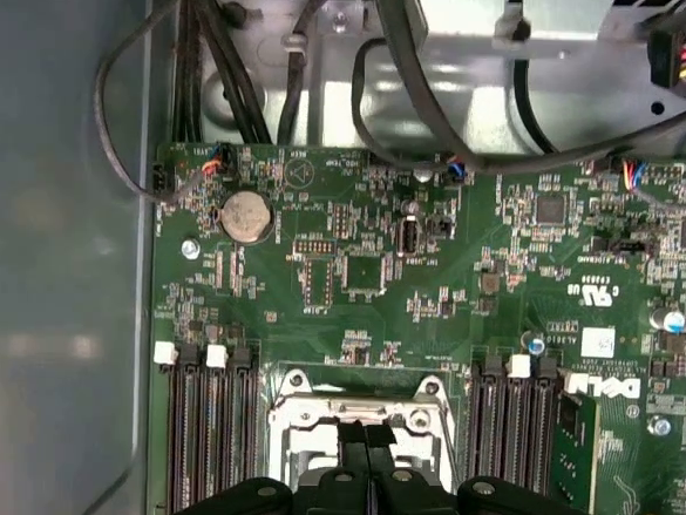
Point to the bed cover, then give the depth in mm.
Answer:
This photo doesn't show any bed cover.
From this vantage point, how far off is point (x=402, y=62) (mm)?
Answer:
The camera is 121 mm from point (x=402, y=62).
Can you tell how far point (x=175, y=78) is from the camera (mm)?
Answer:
Point (x=175, y=78) sits about 203 mm away.
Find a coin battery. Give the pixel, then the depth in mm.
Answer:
(x=245, y=216), 185 mm
